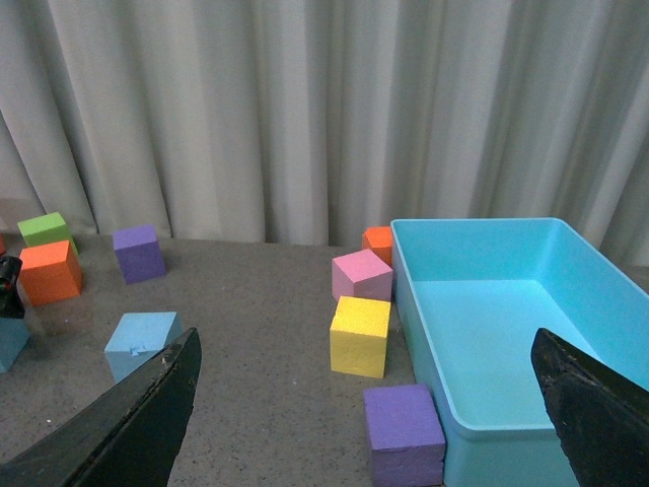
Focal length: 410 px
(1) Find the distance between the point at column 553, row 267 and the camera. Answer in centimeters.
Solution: 56.0
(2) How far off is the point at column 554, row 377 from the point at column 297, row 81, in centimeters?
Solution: 54.9
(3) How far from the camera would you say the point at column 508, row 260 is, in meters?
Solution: 0.583
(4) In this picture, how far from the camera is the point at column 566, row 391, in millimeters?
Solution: 87
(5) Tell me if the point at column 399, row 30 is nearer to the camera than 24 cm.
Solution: nope
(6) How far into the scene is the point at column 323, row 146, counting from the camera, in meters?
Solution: 0.624
